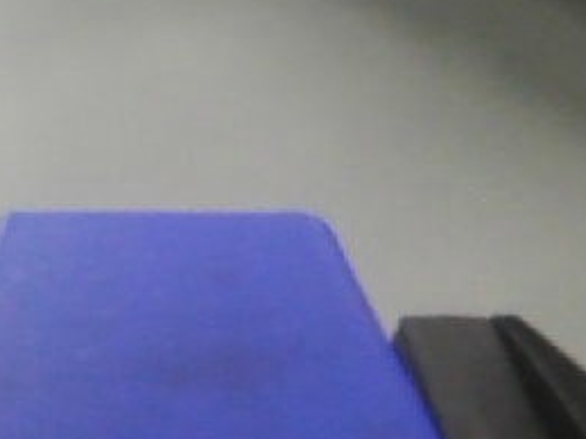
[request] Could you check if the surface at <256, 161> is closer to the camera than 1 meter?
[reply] No.
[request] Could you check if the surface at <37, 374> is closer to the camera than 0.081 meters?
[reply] No.
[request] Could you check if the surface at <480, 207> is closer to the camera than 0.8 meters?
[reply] No.
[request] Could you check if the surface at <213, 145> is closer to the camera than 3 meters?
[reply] Yes.
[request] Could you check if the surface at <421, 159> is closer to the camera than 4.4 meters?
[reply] Yes.
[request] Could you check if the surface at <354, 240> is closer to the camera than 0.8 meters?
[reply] No.
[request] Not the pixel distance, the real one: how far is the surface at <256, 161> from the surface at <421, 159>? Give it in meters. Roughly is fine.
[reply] 0.3 meters.
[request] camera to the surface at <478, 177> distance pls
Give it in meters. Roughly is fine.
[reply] 1.8 meters.
